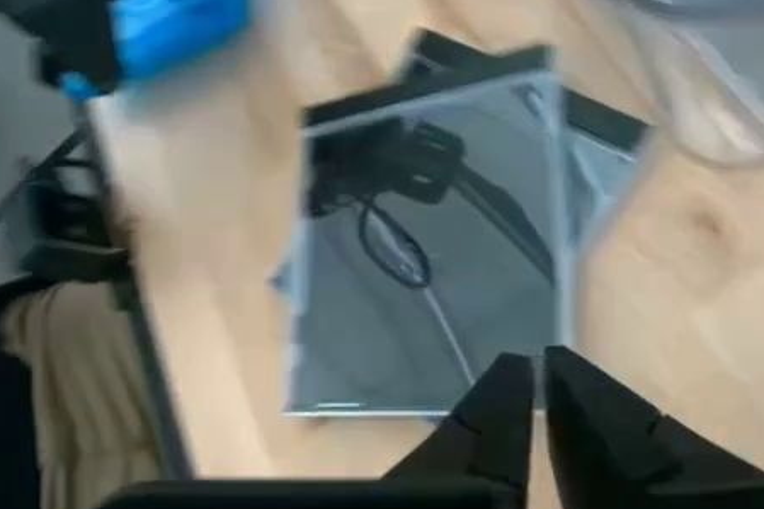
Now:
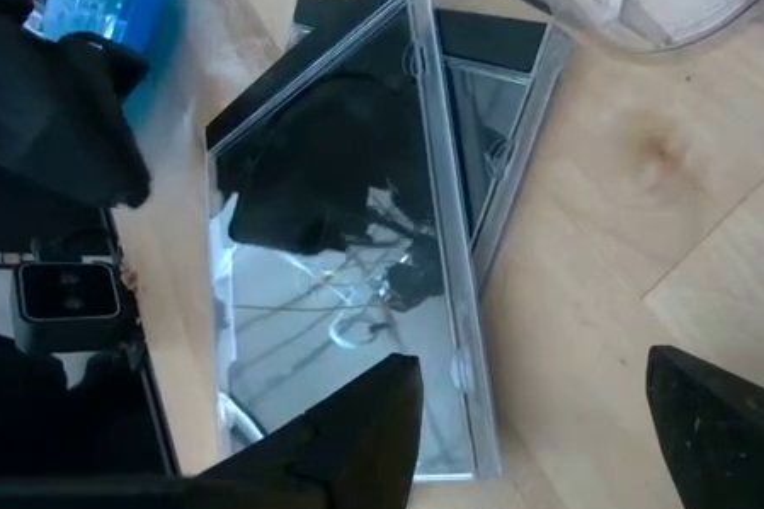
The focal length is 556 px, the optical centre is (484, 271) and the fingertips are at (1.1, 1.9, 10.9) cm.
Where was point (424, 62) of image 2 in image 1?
[553, 124]
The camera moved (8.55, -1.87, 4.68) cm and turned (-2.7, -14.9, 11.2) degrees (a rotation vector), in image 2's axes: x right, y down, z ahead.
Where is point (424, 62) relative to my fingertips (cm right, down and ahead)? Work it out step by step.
In image 1: (553, 124)
Lens distortion: small
With the camera's turn undone = (553, 124) rotated by (2.7, 14.9, -11.2) degrees = (673, 59)
Parallax in x = 673 - 424 = 249 px
Pixels from centre = 673 - 484 = 189 px
Depth = (focal length × move right - pixels from centre × move ahead) / parallax = (556 × 8.55 - 189 × 4.68) / 249 = (4753.8 - 884.52) / 249 = 3869.28 / 249 = 15.5 cm
Right of the camera = (x - centre x) × depth / focal length = (424 - 484) × 15.5 / 556 = -1.7 cm
Down from the camera = (y - centre y) × depth / focal length = (62 - 271) × 15.5 / 556 = -5.8 cm
From the fingertips = (right, down, depth) - fingertips = (-1.7, -5.8, 15.5) - (1.1, 1.9, 10.9) = (-2.8, -7.7, 4.6) cm
Between the fingers? no
